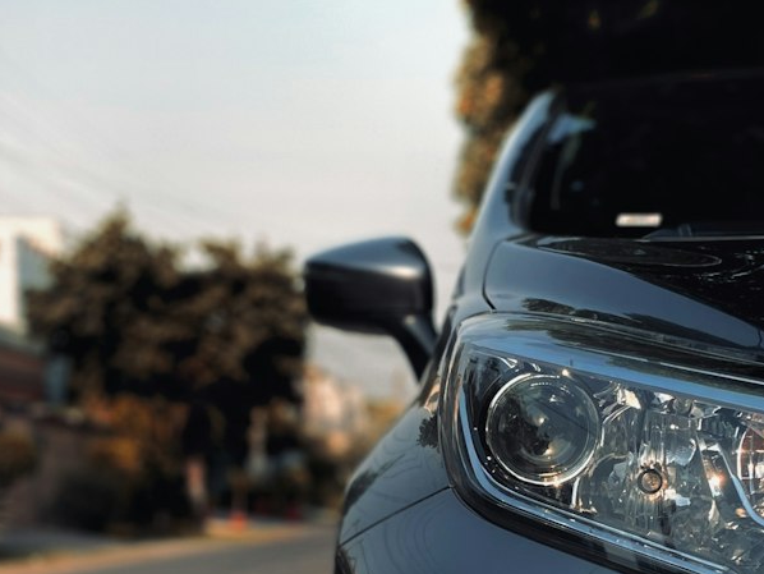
Operator: Could you estimate how far the headlight lens near (709, 459) is from the camera in meters? A rough figure will do. Digits only.
Robot: 2.2
Operator: What's the straight distance from the side mirror near (376, 294) over to the headlight lens near (709, 459) in meters? A rough figure will do. Digits only.
Robot: 1.0
